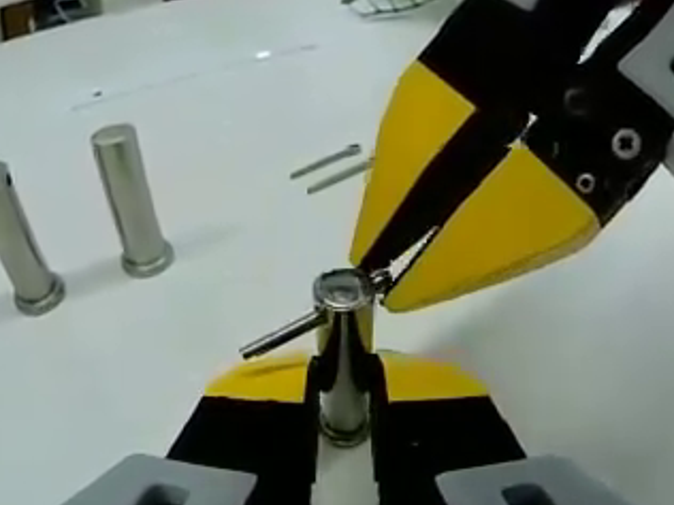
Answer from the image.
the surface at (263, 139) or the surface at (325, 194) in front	the surface at (325, 194)
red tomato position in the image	not in frame
